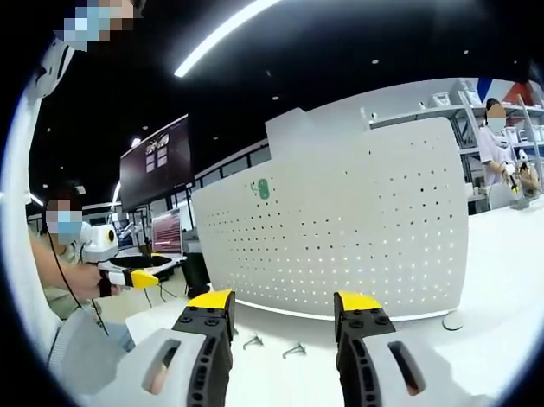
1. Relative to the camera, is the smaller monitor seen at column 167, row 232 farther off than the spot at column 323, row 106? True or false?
false
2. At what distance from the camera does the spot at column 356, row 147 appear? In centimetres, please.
I'd say 28.2 cm.
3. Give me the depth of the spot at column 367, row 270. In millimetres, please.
It's about 289 mm away.
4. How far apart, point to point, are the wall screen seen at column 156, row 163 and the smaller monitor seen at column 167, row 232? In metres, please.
About 0.358 m apart.
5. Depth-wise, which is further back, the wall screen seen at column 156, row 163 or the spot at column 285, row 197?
The wall screen seen at column 156, row 163 is further.
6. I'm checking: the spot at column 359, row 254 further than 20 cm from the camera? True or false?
true
